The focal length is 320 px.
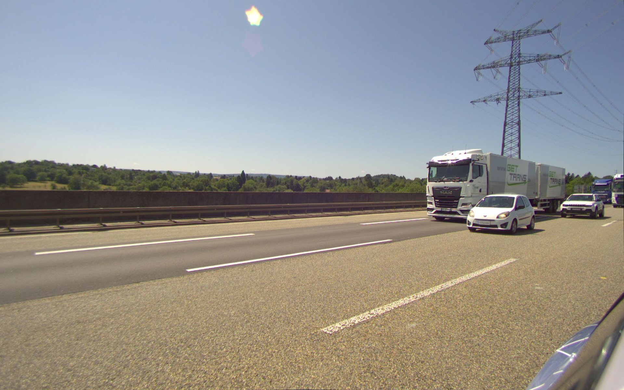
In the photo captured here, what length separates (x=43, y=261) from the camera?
6770 millimetres

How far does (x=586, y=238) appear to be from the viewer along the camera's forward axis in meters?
10.5

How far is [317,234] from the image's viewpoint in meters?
11.1

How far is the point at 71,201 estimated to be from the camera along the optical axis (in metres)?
12.8

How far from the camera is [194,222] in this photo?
14.3 meters

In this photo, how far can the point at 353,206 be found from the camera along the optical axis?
864 inches

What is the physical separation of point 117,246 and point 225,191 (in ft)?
27.0

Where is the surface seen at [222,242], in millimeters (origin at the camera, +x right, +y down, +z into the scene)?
(-2473, 1440, 9335)

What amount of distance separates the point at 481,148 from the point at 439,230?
7367 mm

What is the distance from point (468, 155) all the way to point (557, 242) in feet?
24.7

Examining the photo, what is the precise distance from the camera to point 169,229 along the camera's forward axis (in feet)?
41.4

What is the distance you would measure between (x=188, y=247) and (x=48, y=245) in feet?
12.9

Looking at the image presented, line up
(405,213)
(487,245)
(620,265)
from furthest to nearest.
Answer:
(405,213) → (487,245) → (620,265)

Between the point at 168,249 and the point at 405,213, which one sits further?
the point at 405,213

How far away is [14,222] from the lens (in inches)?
462

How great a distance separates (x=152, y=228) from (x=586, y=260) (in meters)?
13.6

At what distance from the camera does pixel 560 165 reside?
2596 cm

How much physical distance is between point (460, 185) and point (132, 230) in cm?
1494

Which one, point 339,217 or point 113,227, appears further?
point 339,217

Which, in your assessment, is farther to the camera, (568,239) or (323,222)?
(323,222)

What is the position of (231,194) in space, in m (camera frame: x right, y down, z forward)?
(-4.10, 0.14, 17.33)

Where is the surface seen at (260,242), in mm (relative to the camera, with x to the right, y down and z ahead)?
(-1394, 1444, 9472)

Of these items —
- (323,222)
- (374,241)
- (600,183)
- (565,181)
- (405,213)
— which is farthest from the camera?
(600,183)
